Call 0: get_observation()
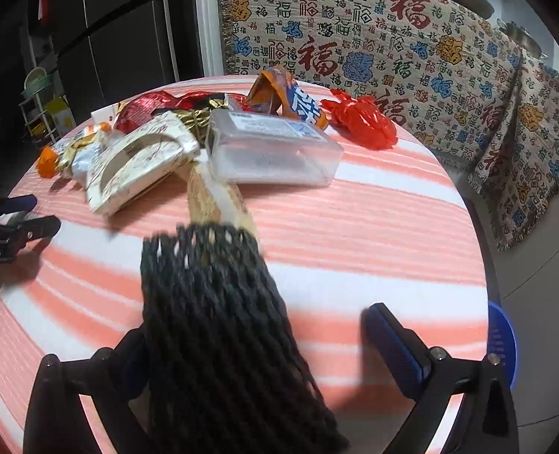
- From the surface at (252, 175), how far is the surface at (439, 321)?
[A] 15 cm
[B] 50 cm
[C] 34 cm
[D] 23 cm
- A
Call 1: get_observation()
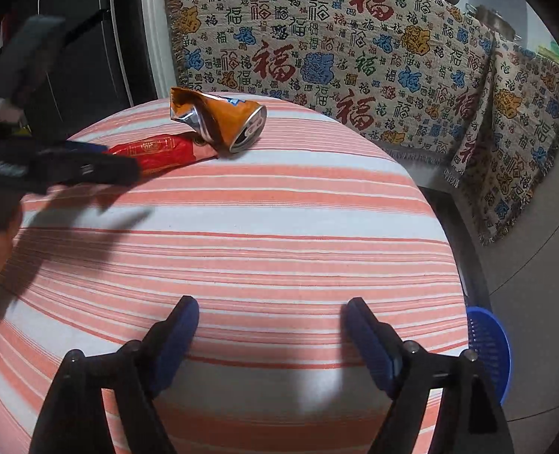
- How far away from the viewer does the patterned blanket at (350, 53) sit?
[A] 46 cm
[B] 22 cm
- A
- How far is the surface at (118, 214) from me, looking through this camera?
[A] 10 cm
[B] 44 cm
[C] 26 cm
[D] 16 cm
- D
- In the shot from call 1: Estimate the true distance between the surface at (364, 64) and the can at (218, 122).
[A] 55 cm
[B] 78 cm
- A
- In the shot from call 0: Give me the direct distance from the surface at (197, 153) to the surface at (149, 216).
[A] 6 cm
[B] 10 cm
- A
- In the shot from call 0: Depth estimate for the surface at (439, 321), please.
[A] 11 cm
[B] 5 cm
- A
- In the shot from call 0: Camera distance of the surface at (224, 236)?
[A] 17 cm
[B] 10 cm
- B
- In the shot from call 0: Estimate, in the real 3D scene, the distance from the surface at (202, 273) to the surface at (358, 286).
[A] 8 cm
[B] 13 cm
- A
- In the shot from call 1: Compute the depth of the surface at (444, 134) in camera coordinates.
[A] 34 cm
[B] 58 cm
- B
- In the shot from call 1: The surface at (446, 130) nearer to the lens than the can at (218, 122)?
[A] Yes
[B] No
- B
